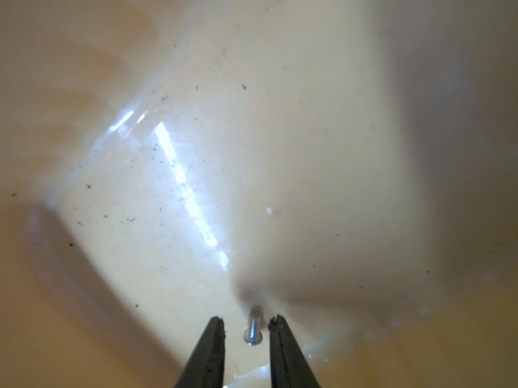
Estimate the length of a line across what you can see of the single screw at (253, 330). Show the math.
Real span ≈ 1.9 cm
Edge pixels: (252, 346), (255, 305)
Span in the image = √((255 − 252)² + (346 − 305)²) = 41 px
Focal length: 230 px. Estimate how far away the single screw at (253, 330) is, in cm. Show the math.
Depth = focal length × real span ÷ span in the image = 230 × 1.9 ÷ 41 = 10.7 cm
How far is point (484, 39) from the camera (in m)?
0.07
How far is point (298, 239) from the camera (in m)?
0.10
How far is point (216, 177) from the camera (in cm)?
9.3
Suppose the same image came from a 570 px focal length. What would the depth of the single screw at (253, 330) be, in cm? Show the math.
Depth = focal length × real span ÷ span in the image = 570 × 1.9 ÷ 41 = 26.4 cm
